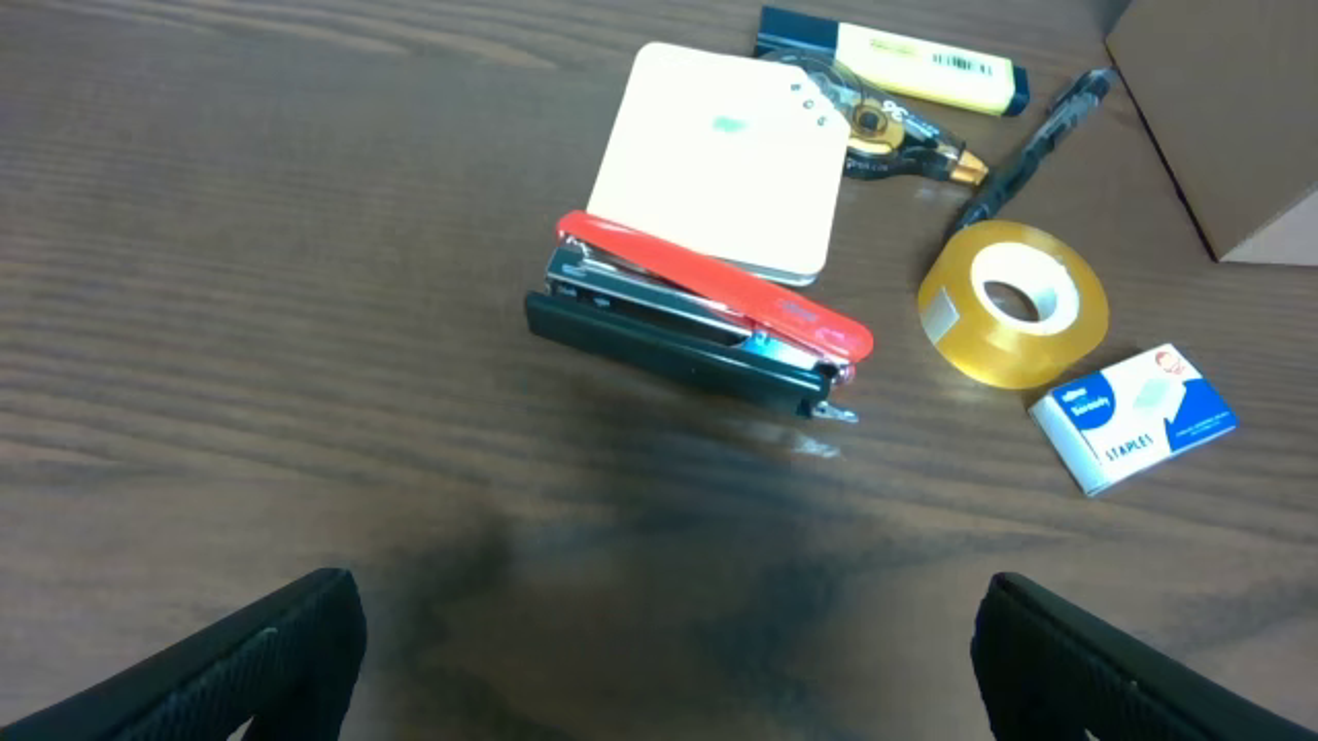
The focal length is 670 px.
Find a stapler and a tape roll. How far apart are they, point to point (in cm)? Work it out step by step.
Stapler: pixel (651, 305), depth ≈ 19.7 cm
Tape roll: pixel (1014, 353), depth ≈ 20.5 cm
Gap across the image ≈ 11.2 cm
Depth gap = 20.5 − 19.7 = 0.8 cm
Straight-line distance = √(gap across the image² + depth gap²) = √(11.2² + 0.8²) = 11.2 cm
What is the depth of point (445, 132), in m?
0.25
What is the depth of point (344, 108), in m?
0.25
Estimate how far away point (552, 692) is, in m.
0.16
